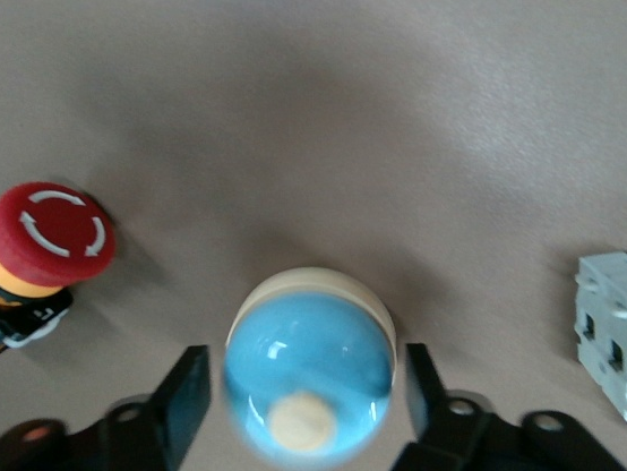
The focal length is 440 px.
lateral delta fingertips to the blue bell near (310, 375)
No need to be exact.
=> right: 3 millimetres
